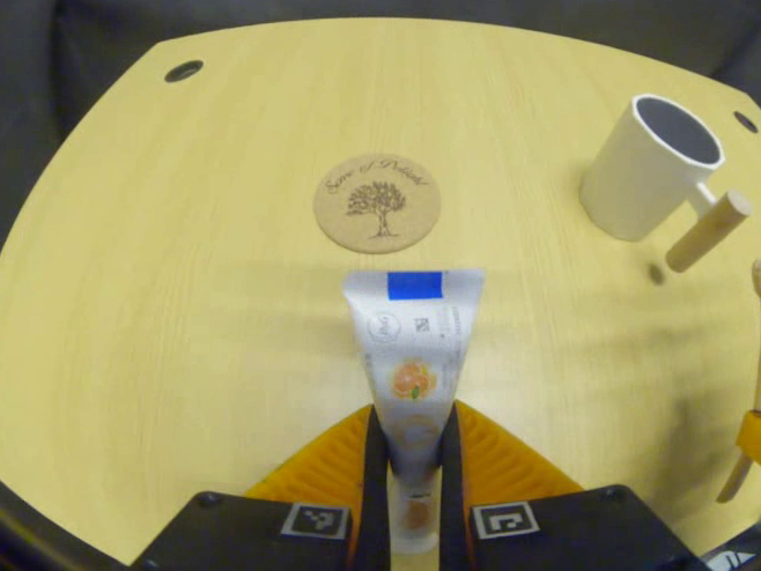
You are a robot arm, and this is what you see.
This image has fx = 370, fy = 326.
In reality, the round coaster at <379, 190> is 9.8 centimeters wide.
The distance between the lens and the white cup at <662, 155> is 19.1 centimeters.
The straight-line distance between the round coaster at <379, 190> and the white cup at <662, 155> is 20.9 centimeters.
